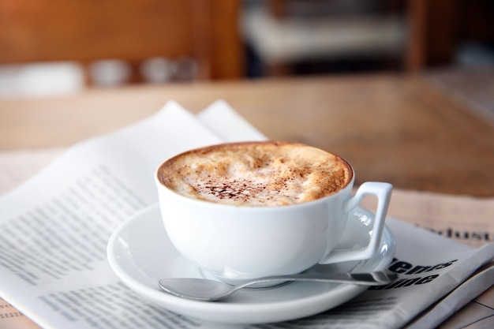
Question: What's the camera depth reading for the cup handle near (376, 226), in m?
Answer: 0.493

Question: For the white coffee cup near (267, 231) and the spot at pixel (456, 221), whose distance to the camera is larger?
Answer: spot at pixel (456, 221)

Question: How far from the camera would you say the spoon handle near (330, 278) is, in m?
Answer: 0.476

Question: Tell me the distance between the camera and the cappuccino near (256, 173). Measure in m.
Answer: 0.532

